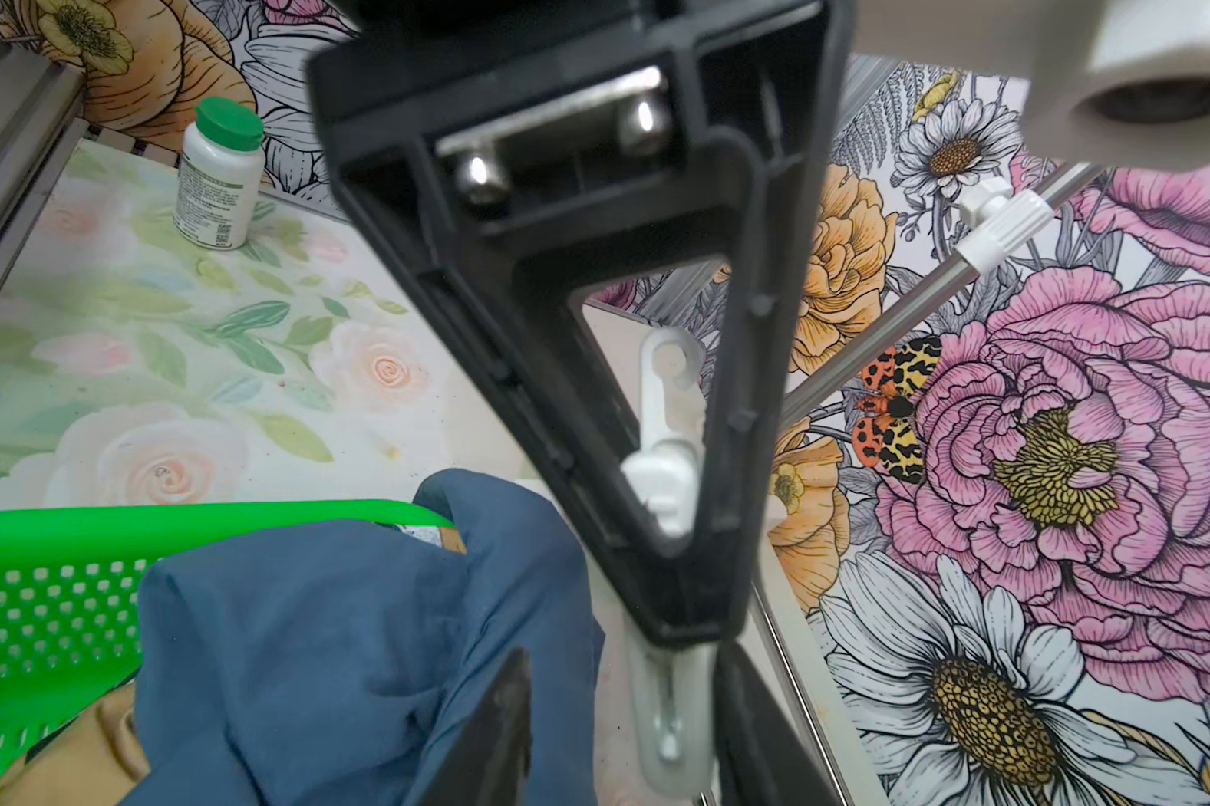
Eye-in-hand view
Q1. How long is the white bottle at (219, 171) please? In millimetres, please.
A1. 109 mm

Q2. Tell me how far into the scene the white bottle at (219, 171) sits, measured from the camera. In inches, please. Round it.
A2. 15 in

